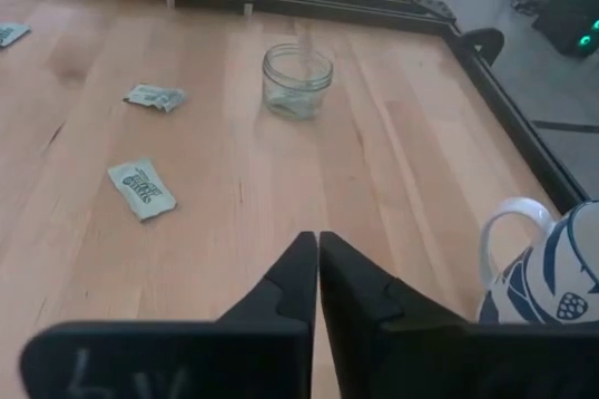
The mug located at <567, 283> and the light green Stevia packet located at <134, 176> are 0.301 metres apart.
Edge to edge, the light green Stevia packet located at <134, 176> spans 0.031 metres.
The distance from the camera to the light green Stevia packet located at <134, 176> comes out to 0.301 metres.
